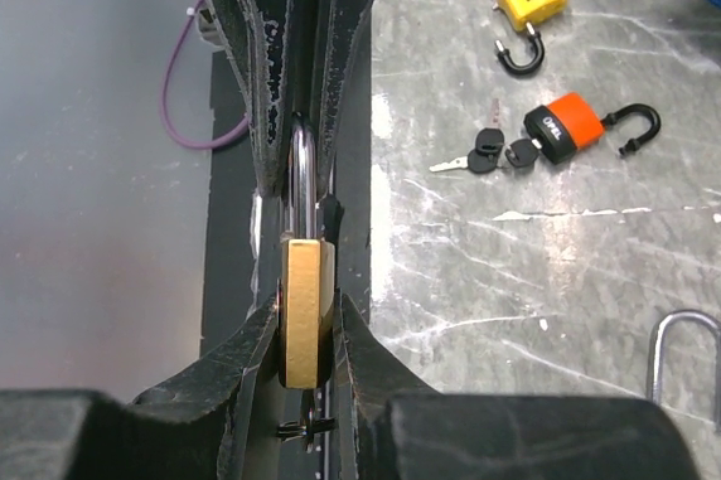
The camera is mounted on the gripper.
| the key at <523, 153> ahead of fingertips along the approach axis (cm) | 22 |
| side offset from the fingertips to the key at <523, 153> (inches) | right 6 |
